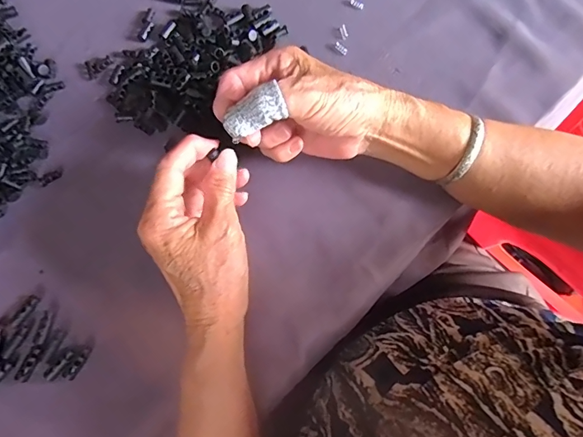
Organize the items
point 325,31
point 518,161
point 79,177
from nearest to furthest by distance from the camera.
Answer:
1. point 518,161
2. point 79,177
3. point 325,31

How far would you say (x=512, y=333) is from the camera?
0.941 ft

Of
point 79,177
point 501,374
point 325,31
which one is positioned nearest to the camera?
point 501,374

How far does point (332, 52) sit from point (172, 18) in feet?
0.51

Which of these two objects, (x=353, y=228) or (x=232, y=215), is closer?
(x=232, y=215)

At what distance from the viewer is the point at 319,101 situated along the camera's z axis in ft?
0.89

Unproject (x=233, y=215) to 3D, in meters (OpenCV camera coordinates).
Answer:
(-0.039, -0.002, 0.280)

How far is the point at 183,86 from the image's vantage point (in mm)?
362

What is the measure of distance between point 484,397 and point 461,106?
0.24m

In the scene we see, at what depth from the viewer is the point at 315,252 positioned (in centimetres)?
33.2

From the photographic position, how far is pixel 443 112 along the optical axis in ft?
0.99

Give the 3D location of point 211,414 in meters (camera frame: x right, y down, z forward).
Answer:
(-0.049, 0.122, 0.258)

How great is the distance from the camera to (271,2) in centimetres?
39.3

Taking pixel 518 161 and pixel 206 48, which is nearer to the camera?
pixel 518 161

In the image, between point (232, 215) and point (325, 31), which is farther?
point (325, 31)

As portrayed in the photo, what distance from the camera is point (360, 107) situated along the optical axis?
0.28 metres

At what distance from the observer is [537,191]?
30.2cm

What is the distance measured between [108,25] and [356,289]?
335 millimetres

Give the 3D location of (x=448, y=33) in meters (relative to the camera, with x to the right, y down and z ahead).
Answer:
(0.148, -0.175, 0.392)

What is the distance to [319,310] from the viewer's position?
0.32m

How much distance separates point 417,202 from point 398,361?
126 mm

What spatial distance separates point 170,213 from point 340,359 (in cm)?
18.6

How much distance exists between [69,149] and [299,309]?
0.24 m
